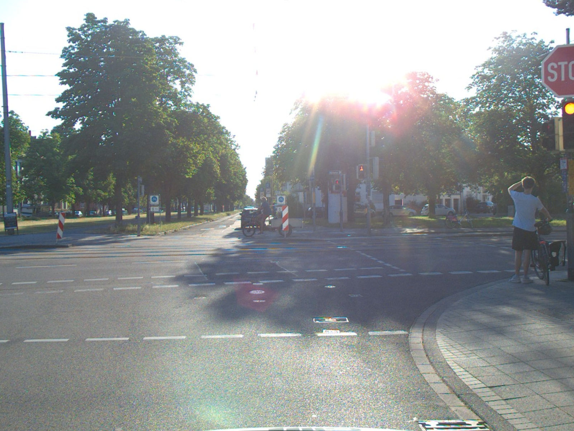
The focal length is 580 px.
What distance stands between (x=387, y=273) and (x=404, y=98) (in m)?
22.4

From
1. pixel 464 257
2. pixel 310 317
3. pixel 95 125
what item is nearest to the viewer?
pixel 310 317

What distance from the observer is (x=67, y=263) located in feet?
51.5

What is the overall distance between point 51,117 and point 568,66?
110 ft

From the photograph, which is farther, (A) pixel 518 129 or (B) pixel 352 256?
(A) pixel 518 129

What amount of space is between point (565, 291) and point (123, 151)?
98.8 feet

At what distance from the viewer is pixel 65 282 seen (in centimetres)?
1212

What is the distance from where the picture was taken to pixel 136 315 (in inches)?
333

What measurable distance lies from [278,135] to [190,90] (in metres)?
11.0

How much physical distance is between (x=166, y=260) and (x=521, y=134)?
95.7 feet

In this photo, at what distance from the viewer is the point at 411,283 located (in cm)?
1127

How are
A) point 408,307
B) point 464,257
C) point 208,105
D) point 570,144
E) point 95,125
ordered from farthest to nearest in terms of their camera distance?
point 208,105 → point 95,125 → point 570,144 → point 464,257 → point 408,307

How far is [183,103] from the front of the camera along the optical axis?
46.5 metres

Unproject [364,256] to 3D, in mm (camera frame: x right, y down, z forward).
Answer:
(2168, 1088, 16232)

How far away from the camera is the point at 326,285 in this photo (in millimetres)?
11086

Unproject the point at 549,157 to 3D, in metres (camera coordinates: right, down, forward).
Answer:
(14.67, -3.07, 32.38)

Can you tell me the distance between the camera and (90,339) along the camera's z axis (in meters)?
6.92

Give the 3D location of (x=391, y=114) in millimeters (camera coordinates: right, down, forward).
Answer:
(5961, -5523, 33191)

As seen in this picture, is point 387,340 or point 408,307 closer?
point 387,340

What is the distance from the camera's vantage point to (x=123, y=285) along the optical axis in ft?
37.4

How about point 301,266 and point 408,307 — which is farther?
point 301,266

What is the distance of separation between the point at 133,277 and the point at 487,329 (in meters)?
8.08

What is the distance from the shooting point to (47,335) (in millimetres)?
7184
